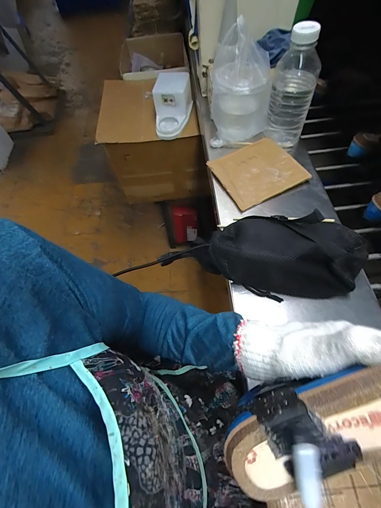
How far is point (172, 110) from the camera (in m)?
0.751
